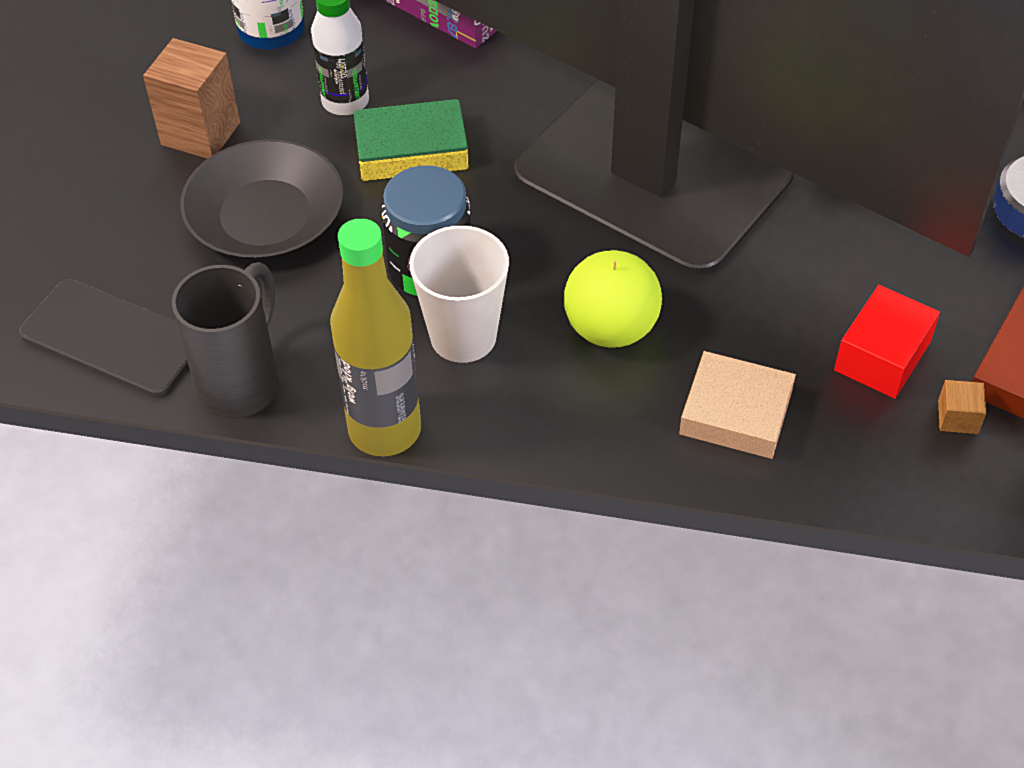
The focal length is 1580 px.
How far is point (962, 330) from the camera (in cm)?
134.7
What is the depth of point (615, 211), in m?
1.421
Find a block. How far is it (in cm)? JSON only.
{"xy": [192, 98], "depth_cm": 142.2}
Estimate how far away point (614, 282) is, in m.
1.287
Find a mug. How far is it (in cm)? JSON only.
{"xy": [234, 351], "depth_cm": 123.4}
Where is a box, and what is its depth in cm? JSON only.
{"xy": [737, 404], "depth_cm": 127.2}
